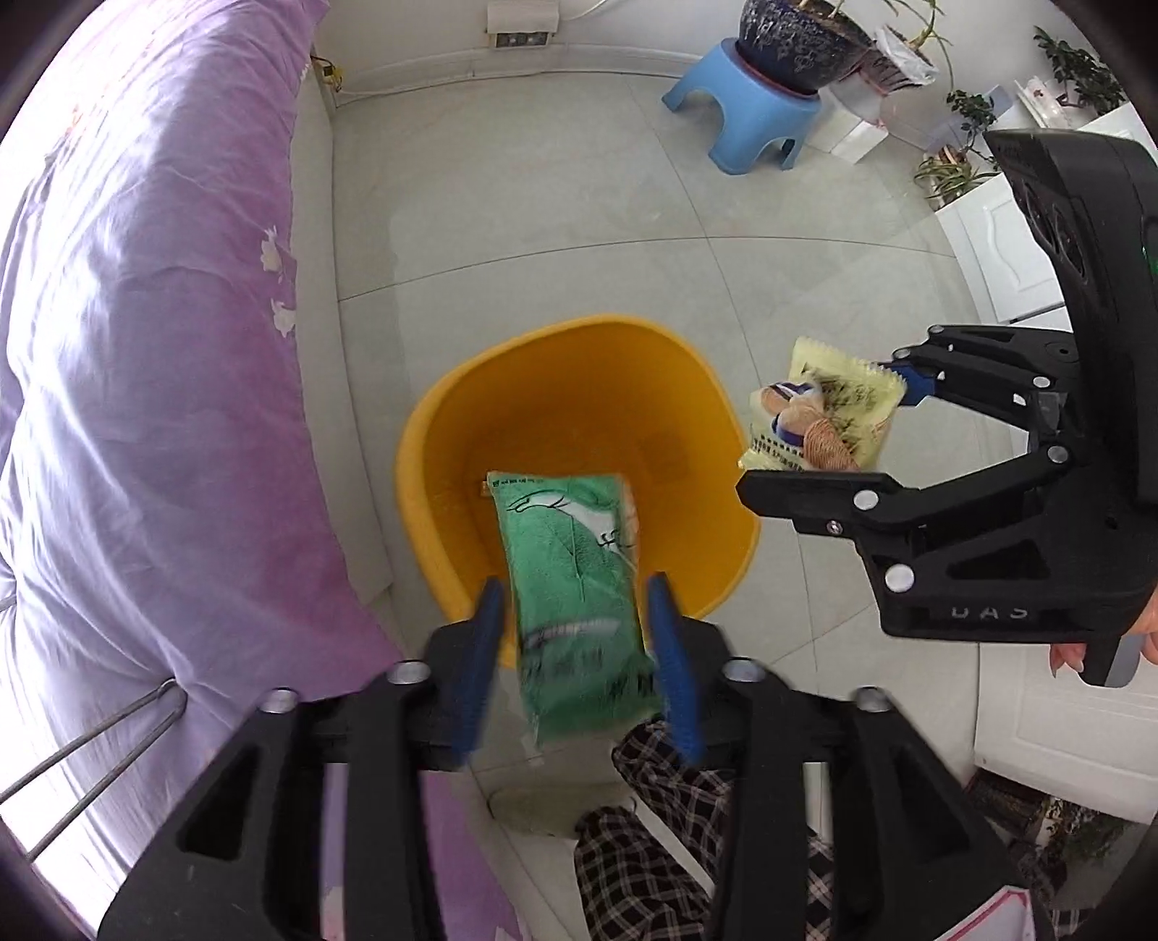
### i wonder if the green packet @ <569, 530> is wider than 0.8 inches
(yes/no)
Yes

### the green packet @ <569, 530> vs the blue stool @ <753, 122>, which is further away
The blue stool

